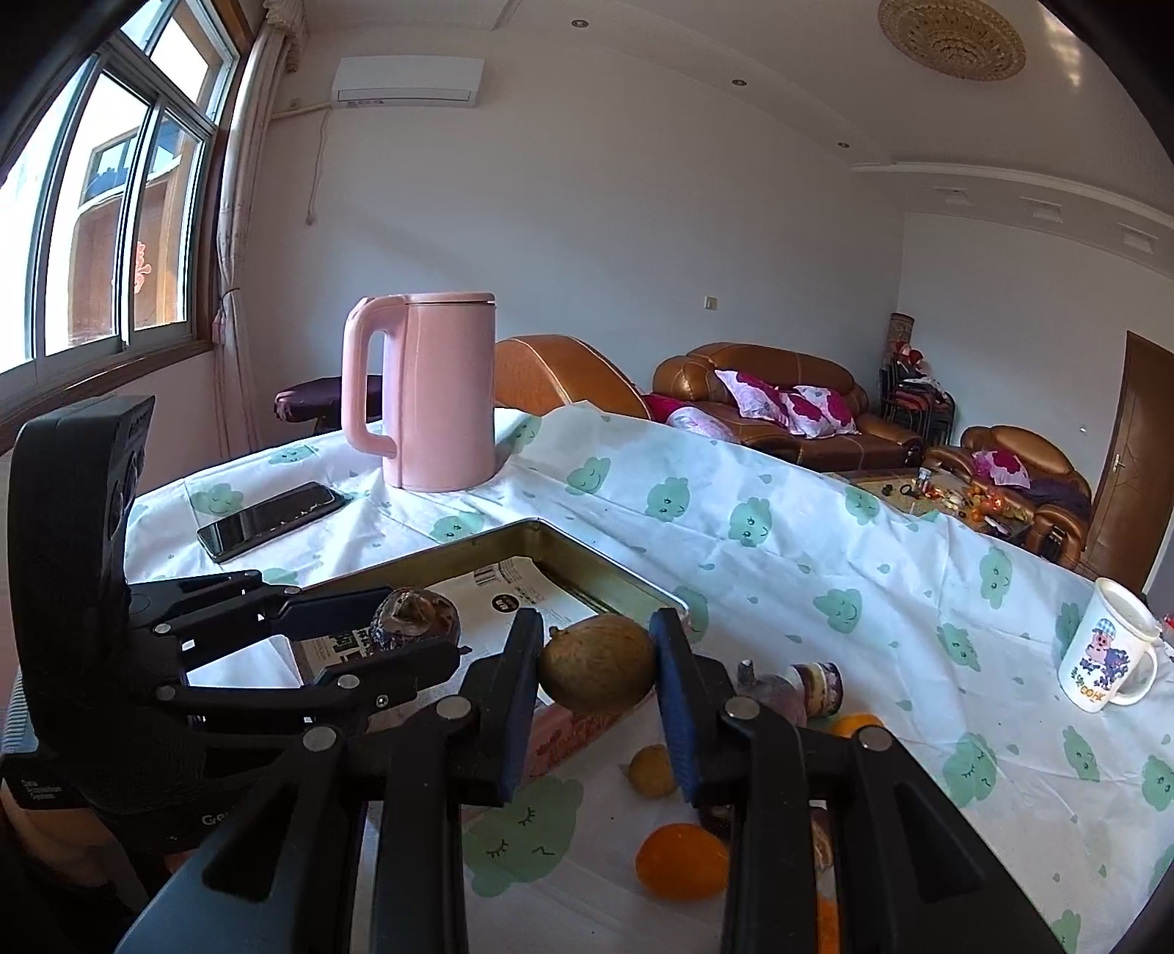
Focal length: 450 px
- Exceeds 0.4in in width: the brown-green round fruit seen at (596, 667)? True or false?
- true
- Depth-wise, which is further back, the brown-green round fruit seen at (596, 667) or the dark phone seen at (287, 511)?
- the dark phone
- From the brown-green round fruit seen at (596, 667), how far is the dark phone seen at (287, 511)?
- 0.416m
